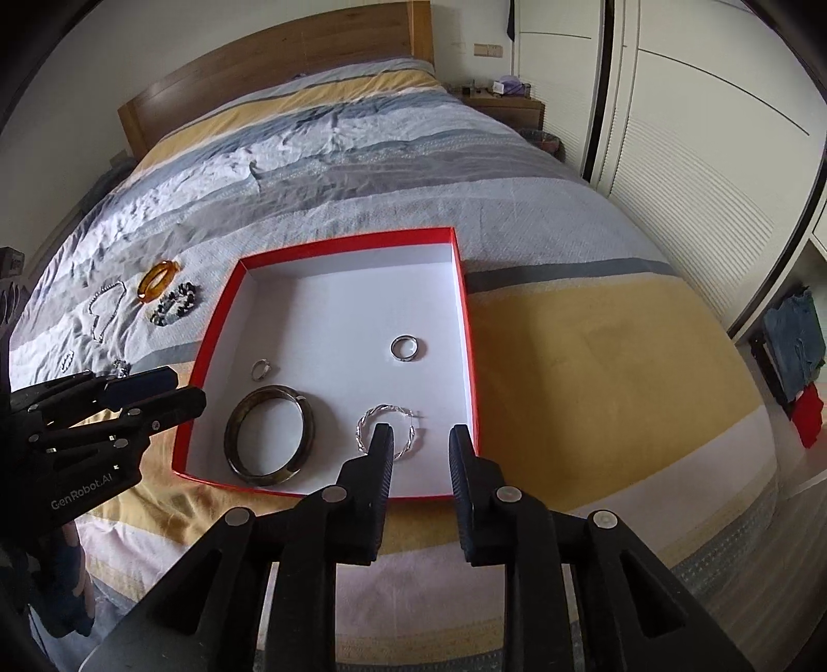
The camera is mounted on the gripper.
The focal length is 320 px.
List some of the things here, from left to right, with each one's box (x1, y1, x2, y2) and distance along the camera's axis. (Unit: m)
1. amber bracelet: [137, 260, 180, 303]; 0.329 m
2. black beaded bracelet: [149, 282, 198, 326]; 0.293 m
3. red and white box: [172, 227, 478, 498]; 0.252 m
4. silver ring: [251, 359, 272, 382]; 0.239 m
5. wooden nightstand: [455, 92, 544, 130]; 1.212 m
6. trash bin: [518, 129, 562, 158]; 1.190 m

